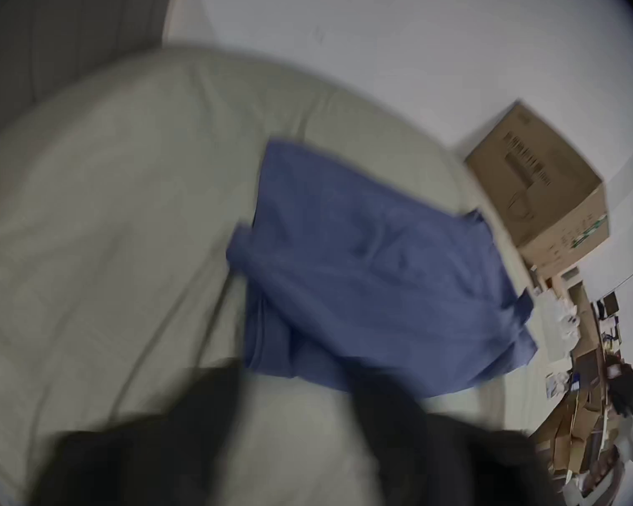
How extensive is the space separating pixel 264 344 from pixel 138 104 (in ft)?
1.224

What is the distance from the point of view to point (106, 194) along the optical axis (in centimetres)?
16.0

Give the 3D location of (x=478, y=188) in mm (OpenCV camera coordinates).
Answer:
(709, -284, 859)

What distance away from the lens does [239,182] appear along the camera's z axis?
0.240m

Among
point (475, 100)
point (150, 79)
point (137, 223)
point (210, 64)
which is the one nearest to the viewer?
point (137, 223)

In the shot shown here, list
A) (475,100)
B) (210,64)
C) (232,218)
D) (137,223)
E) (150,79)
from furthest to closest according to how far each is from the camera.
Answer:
(475,100) → (210,64) → (150,79) → (232,218) → (137,223)

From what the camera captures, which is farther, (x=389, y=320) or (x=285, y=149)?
(x=285, y=149)

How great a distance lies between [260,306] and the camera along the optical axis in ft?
0.582

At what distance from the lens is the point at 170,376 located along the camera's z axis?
125 millimetres

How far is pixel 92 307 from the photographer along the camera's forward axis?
11.6 centimetres

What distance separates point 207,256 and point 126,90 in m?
0.354

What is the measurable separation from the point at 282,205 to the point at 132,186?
0.518 ft

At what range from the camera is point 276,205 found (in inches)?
9.52

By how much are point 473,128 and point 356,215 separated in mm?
1136

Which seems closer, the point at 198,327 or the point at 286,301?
the point at 198,327

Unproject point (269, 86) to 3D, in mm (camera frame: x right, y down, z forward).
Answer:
(-93, -359, 420)

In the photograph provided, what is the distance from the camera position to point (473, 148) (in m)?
1.016

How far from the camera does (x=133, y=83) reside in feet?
0.842

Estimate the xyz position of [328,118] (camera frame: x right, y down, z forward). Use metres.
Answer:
(0.030, -0.275, 0.438)

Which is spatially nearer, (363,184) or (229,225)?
(229,225)

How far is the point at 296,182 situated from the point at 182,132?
0.163 metres

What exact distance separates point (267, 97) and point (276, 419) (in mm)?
485

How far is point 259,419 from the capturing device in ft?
0.454
